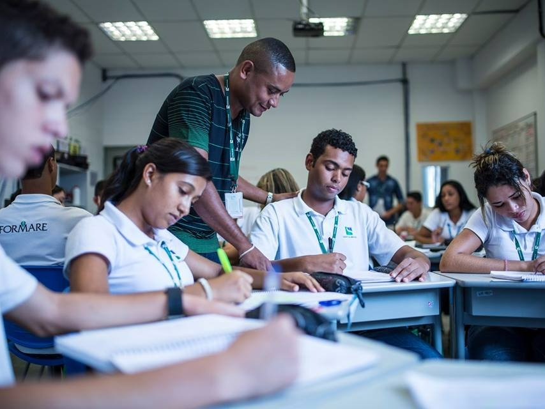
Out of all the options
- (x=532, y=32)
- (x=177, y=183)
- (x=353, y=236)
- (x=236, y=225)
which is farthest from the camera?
(x=532, y=32)

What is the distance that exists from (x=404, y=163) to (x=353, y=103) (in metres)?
1.13

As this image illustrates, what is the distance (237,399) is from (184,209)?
2.74ft

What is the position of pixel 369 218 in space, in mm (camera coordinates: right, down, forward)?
(481, 68, 2359)

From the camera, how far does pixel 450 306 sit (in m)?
1.90

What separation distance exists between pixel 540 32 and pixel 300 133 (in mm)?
3260

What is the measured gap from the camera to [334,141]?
2.30 m

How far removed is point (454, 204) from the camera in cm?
486

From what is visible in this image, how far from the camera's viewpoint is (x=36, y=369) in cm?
294

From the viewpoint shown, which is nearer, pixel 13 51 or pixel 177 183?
pixel 13 51

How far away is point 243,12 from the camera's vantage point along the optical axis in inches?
200

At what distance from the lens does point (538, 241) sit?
7.01 ft

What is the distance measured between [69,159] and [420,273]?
16.0ft

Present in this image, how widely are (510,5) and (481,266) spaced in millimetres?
4035

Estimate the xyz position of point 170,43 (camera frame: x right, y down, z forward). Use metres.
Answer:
(-1.25, -1.98, 5.92)

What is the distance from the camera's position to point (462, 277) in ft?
6.21

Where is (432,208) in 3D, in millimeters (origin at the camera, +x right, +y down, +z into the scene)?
(2193, 57, 6524)

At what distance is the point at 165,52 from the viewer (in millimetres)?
6255

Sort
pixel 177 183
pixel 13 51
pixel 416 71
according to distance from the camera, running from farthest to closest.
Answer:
pixel 416 71
pixel 177 183
pixel 13 51

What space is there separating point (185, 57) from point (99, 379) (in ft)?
20.9

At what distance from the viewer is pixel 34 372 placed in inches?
113

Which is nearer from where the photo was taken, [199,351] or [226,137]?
[199,351]

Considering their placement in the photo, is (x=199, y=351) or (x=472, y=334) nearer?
(x=199, y=351)
